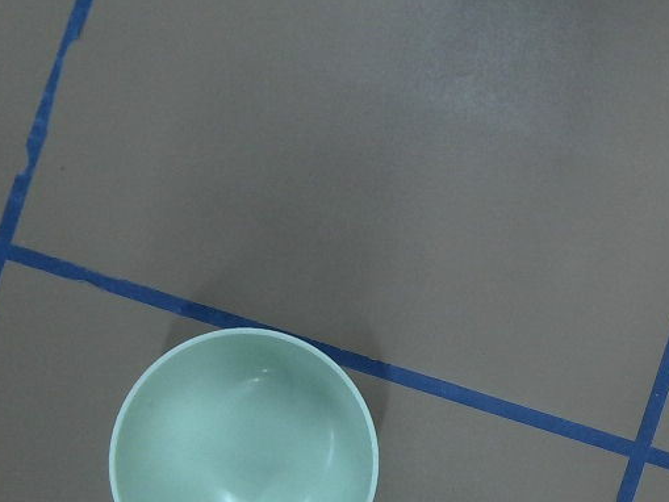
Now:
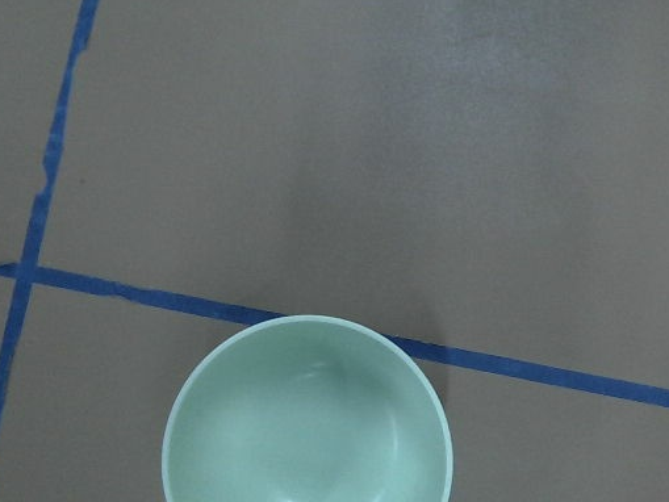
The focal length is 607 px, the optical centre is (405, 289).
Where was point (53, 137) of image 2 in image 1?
[38, 121]
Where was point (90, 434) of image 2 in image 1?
[47, 408]
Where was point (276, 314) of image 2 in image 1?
[234, 318]
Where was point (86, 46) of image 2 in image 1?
[78, 36]
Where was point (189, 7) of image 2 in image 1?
[183, 10]
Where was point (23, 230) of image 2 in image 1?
[0, 207]
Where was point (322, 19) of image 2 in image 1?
[310, 38]
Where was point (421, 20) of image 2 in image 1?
[404, 52]
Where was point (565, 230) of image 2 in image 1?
[515, 270]
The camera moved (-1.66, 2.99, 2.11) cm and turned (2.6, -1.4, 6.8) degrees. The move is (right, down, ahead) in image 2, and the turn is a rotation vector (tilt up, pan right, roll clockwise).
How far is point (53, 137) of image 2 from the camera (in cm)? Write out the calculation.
Same point in image 1: (38, 121)
Lens distortion: small
Without the rotation = (38, 121) rotated by (-2.6, 1.4, -6.8) degrees = (46, 195)
Disparity in y = 195 − 137 = 58 px
Pixels from centre = 195 − 289 = -94 px
Depth = (focal length × move down − pixels from centre × move ahead) ÷ disparity = (607 × 2.99 − (-94) × 2.11) ÷ 58 = (1814.93 − (-198.34)) ÷ 58 = 2013.27 ÷ 58 = 34.7 cm
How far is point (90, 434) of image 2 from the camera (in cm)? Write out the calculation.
Same point in image 1: (47, 408)
Lens distortion: small
Without the rotation = (47, 408) rotated by (-2.6, 1.4, -6.8) degrees = (81, 476)
Disparity in y = 476 − 434 = 42 px
Pixels from centre = 476 − 289 = 187 px
Depth = (focal length × move down − pixels from centre × move ahead) ÷ disparity = (607 × 2.99 − 187 × 2.11) ÷ 42 = (1814.93 − 394.57) ÷ 42 = 1420.36 ÷ 42 = 33.8 cm
